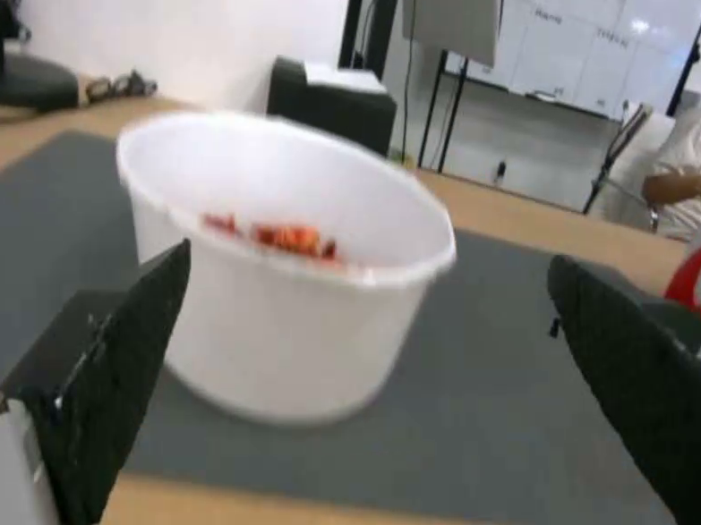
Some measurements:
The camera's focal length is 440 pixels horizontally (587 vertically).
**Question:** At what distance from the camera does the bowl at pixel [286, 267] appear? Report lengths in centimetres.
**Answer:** 20.7

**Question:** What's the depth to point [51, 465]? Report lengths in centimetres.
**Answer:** 6.8

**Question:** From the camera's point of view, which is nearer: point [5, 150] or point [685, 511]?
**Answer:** point [685, 511]

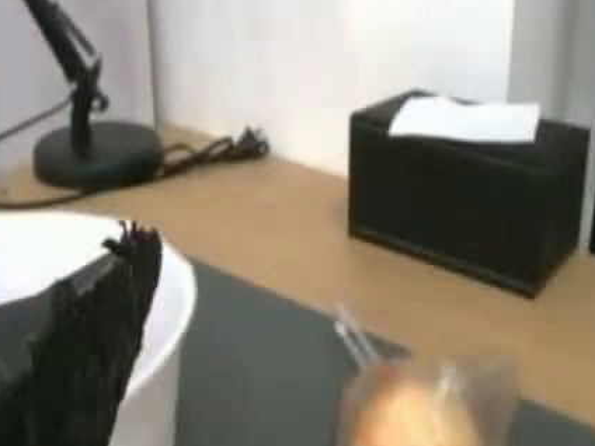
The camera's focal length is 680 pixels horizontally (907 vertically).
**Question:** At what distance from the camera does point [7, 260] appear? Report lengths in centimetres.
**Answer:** 46.4

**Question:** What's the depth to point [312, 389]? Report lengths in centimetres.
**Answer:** 47.9

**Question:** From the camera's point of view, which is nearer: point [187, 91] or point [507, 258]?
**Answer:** point [507, 258]

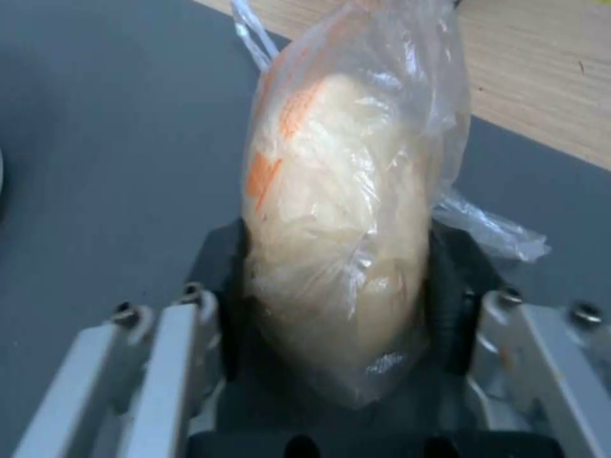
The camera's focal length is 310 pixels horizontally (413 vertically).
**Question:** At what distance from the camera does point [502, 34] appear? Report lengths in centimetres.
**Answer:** 22.5

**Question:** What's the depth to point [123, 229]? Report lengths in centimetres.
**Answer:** 12.3

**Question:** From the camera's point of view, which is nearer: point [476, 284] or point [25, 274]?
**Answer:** point [476, 284]

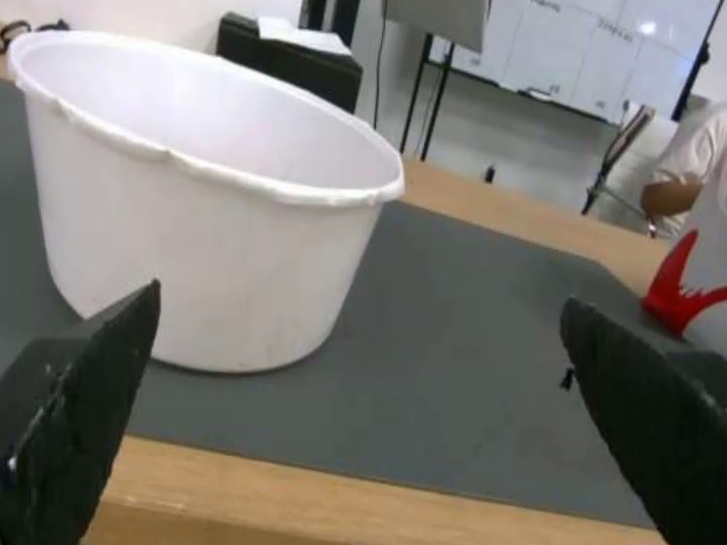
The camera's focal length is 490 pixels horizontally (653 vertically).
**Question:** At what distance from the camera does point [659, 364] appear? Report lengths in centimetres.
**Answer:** 9.3

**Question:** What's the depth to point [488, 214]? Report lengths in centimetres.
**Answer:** 70.5

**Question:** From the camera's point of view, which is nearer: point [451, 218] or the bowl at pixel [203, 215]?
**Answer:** bowl at pixel [203, 215]

